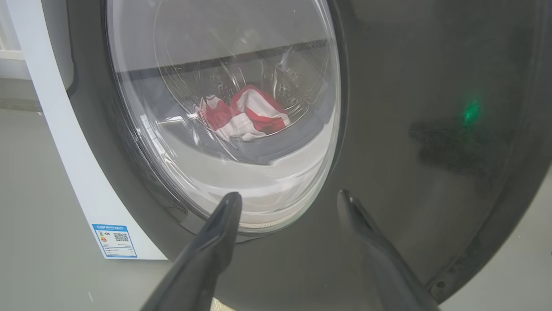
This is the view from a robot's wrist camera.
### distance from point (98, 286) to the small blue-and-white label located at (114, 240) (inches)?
4.5 inches or so.

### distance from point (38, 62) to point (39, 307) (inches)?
19.6 inches or so.

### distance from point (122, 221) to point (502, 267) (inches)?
40.6 inches or so.

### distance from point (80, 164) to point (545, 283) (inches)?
47.6 inches or so.

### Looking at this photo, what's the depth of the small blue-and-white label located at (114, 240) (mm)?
It's 539 millimeters away.

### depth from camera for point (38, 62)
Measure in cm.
I'd say 33.3 centimeters.

